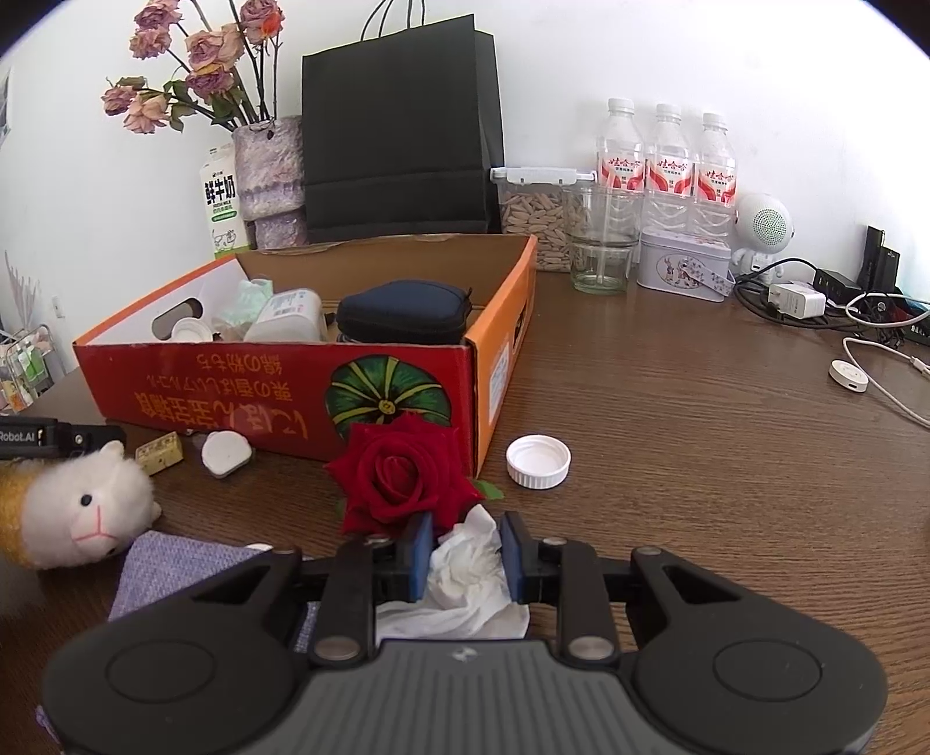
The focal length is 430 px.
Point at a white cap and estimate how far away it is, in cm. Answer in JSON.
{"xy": [537, 462], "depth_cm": 20.3}
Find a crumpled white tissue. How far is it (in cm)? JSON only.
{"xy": [465, 569], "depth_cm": 12.1}
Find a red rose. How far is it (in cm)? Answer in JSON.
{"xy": [401, 470], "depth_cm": 14.6}
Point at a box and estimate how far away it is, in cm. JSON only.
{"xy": [232, 401], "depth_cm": 20.8}
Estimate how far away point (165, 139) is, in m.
0.601
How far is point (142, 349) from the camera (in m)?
0.204
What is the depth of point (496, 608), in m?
0.112
